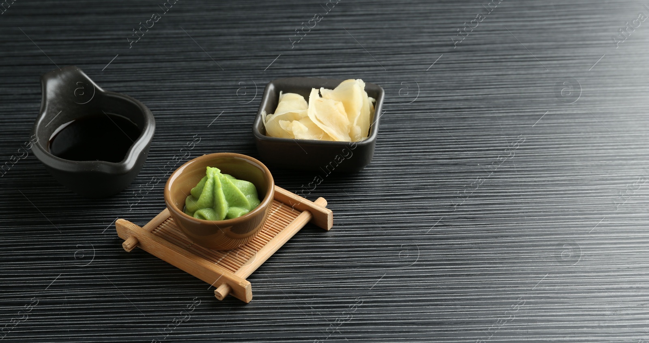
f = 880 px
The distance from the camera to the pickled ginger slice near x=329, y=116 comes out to 57.7 centimeters.
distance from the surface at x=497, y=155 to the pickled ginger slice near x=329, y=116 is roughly 12.7 centimeters
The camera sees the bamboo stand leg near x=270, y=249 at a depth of 52.1 centimeters.
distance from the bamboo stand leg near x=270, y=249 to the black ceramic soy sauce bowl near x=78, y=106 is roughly 17.0 centimeters
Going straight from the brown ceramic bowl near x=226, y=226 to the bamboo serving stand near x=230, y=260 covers 3.1 centimeters.
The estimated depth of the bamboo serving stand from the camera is 51.8 centimeters.
